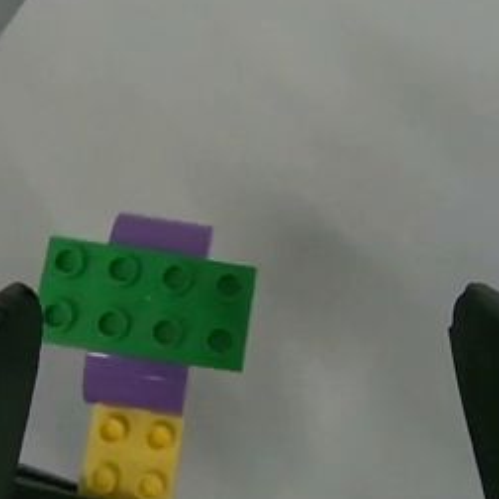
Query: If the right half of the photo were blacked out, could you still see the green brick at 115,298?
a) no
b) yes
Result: b)
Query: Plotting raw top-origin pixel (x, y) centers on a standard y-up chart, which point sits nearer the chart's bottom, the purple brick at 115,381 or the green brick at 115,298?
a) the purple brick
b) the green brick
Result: b)
